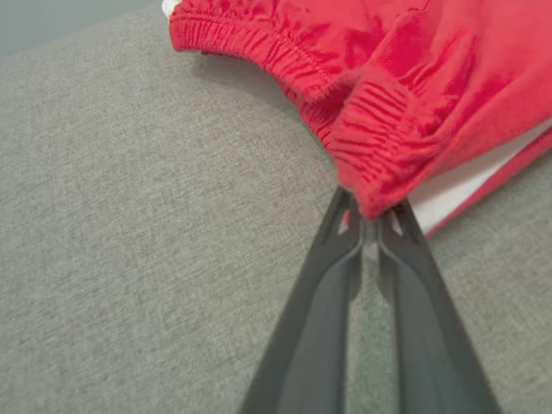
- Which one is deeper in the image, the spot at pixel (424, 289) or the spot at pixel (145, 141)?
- The spot at pixel (145, 141).
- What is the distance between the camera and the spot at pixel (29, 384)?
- 15.8 cm.
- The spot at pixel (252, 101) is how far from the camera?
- 19.9 cm.
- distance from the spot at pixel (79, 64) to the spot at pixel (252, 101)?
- 13.7 cm.
